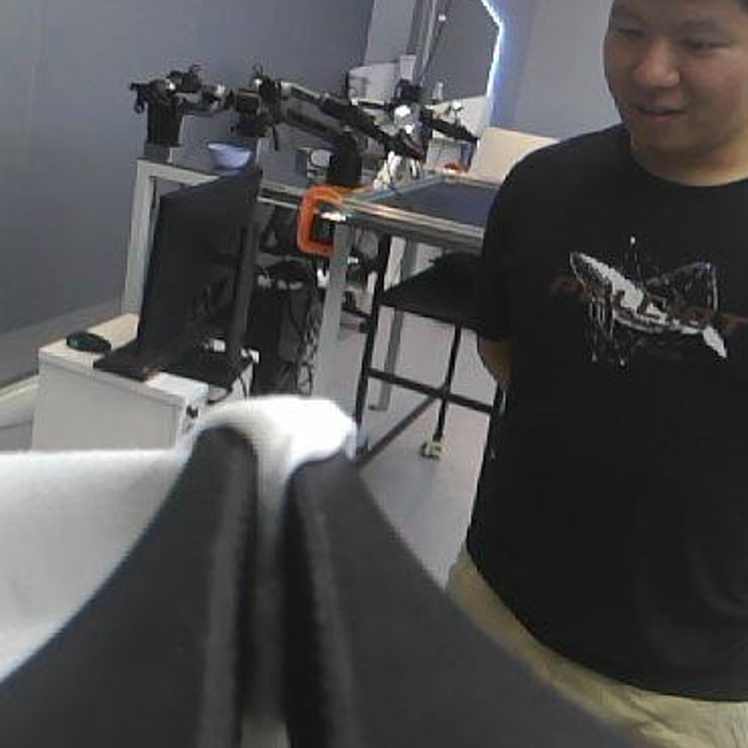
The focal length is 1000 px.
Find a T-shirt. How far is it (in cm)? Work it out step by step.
Pixel: (692, 328)
Opposite edges: (682, 694), (692, 186)
Size in pixels = √((692 − 682)² + (694 − 186)²) = 508 px
Physical size ≈ 50.8 cm
Distance = focal length × physical size / size in pixels = 1000 × 50.8 / 508 = 100.0 cm
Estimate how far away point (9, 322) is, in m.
3.614
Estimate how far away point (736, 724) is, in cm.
101.1
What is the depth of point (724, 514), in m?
0.952
